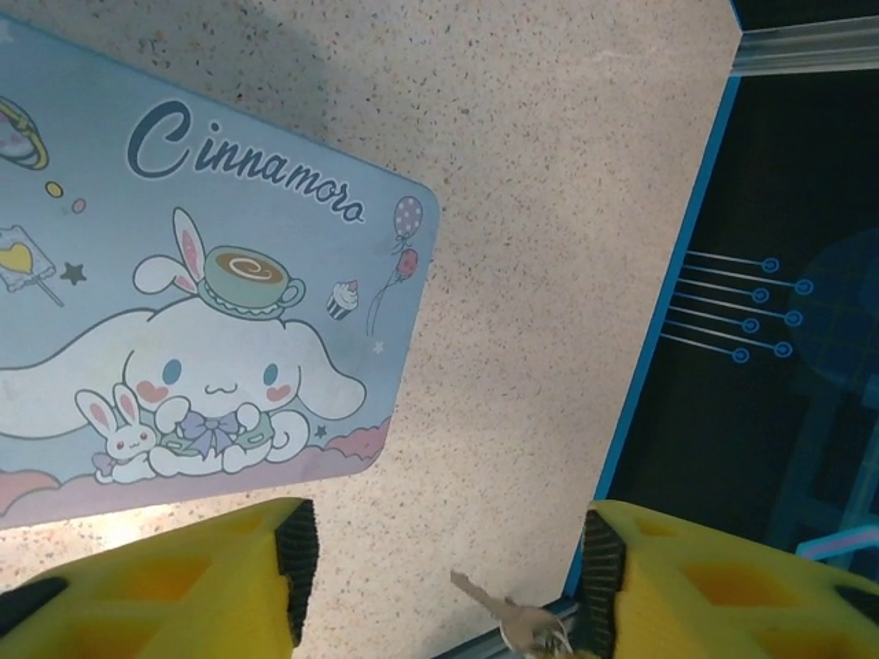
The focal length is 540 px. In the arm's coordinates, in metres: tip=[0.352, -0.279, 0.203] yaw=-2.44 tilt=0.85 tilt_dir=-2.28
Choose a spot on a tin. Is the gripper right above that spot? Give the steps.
Tin: pixel (205, 304)
Going straight down, the gripper lands at: (175, 353)
Offset right in the image ≈ 0.012 m
Offset up in the image ≈ 0.014 m
Image right, in the arm's axes = (cos(yaw), sin(yaw)) = (cos(-2.44), sin(-2.44)) = (-0.764, -0.645)
Image up, in the arm's axes = (-sin(yaw), cos(yaw)) = (0.645, -0.764)
Move = offset right * image right + offset up * image up = 0.012 * (-0.764, -0.645) + 0.014 * (0.645, -0.764) = (0.000, -0.018) m
Target = tip + move = (0.352, -0.279) + (0.000, -0.018) = (0.352, -0.297) m
Distance to move = sqrt(0.000^2 + (-0.018)^2) = 0.018 m
Lined up (within 0.02 m)? 0.018 < 0.02, so yes
